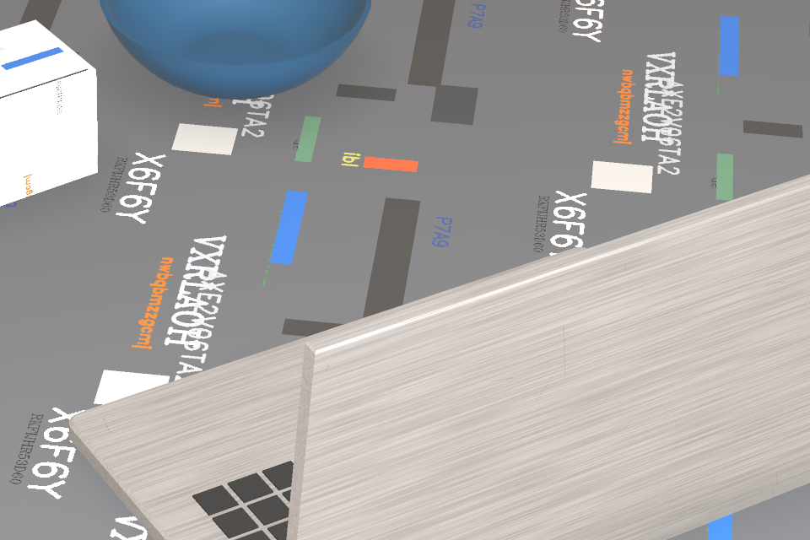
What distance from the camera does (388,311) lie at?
153.0cm

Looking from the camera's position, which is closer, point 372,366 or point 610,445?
point 372,366

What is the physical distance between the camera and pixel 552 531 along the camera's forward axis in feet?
4.422

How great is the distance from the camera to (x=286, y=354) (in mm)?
1495

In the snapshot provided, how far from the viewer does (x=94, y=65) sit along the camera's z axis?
5.710 ft

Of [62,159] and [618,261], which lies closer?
[618,261]

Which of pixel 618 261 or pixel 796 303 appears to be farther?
pixel 796 303

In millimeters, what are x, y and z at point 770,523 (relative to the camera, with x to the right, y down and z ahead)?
(176, 122, 1421)

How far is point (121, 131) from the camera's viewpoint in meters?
1.683

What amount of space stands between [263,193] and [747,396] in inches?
14.61

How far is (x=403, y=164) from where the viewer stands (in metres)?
1.667

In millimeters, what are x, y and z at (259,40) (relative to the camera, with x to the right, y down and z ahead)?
(-87, -137, 1765)

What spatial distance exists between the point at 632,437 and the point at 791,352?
0.090 metres

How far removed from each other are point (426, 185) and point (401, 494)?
16.07 inches

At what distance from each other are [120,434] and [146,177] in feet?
0.809

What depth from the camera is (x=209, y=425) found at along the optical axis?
1.445 metres

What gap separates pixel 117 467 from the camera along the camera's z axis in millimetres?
1416
